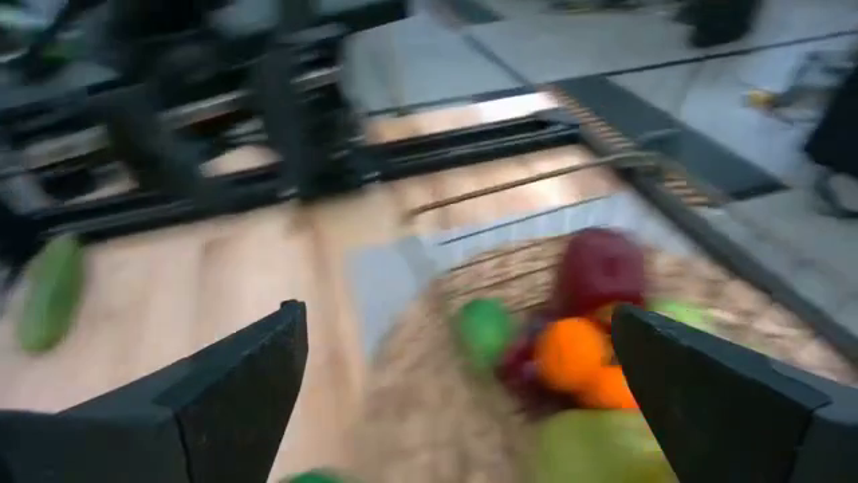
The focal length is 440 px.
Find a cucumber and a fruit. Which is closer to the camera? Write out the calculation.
Cucumber: pixel (55, 270), depth ≈ 44.8 cm
Fruit: pixel (484, 321), depth ≈ 33.3 cm
Depths: 33.3 < 44.8
Answer: fruit
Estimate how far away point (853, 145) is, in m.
1.812
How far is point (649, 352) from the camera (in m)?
0.092
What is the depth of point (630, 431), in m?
0.224
